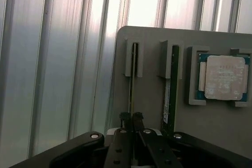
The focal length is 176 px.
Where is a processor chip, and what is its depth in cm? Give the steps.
Location: (224, 76)
Opposite edges: (224, 100), (228, 55)
Span in the image = √((228 - 224)² + (100 - 55)²) = 45 px
Actual span ≈ 4.3 cm
Distance from the camera = focal length × actual span / span in the image = 176 × 4.3 / 45 = 16.8 cm
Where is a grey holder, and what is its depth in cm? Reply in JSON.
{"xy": [151, 101], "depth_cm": 18.1}
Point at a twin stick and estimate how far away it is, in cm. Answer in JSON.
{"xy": [169, 87], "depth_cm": 16.7}
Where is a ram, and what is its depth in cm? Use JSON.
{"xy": [131, 83], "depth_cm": 16.9}
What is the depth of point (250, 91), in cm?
17.3
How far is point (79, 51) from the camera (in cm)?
18.7
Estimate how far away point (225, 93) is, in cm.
17.1
